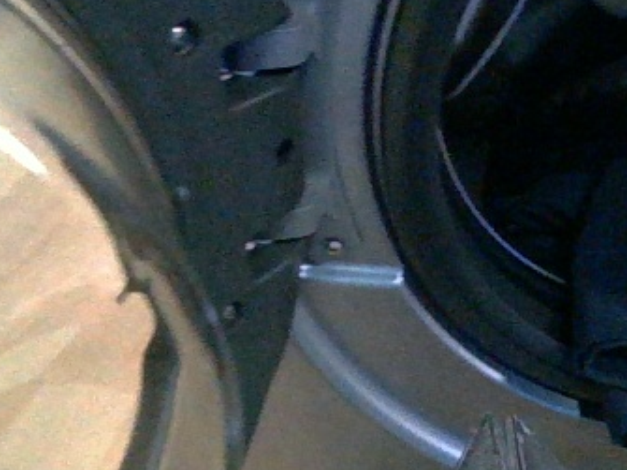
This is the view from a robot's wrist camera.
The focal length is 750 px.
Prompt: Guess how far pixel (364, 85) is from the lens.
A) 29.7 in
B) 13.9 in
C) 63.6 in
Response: B

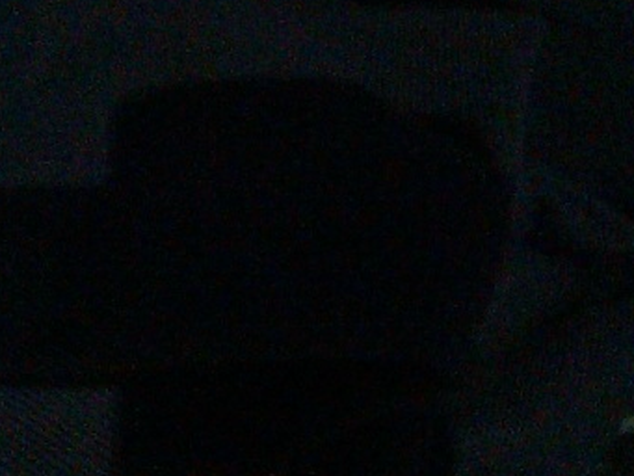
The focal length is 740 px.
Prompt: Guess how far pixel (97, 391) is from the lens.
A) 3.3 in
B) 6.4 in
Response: A

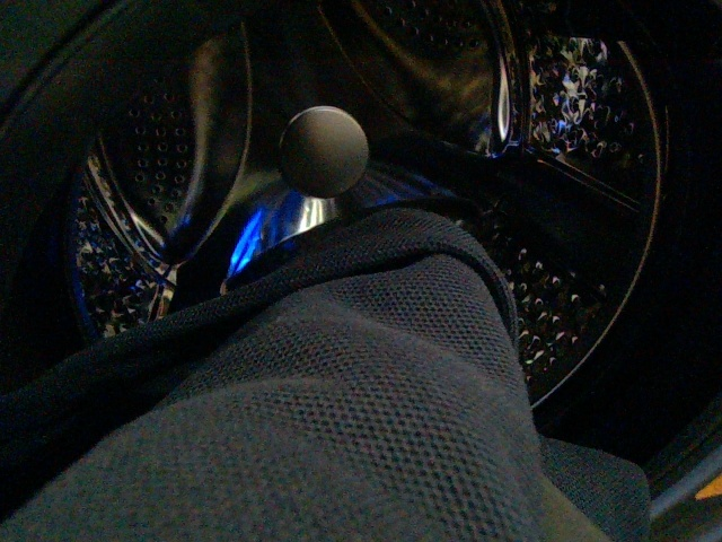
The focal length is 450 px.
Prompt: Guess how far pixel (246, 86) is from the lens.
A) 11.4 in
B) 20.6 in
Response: B

